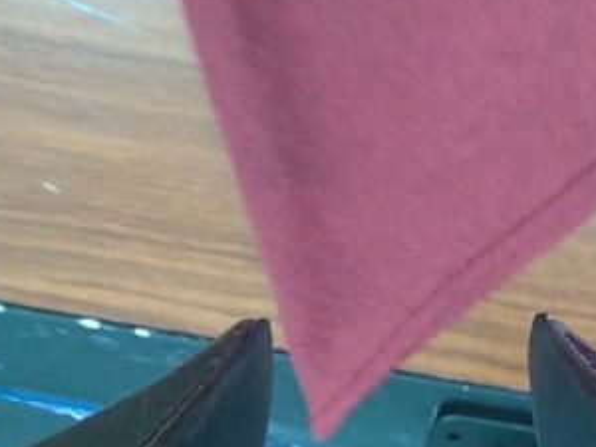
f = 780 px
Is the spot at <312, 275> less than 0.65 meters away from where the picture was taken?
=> Yes
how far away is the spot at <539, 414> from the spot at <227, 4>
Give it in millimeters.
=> It comes to 160 millimeters.
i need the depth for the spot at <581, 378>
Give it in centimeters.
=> It's 10.4 centimeters away.
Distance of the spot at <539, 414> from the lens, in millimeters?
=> Somewhere near 132 millimeters.
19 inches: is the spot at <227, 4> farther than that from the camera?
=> No
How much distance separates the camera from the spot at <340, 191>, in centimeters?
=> Around 28.5 centimeters.
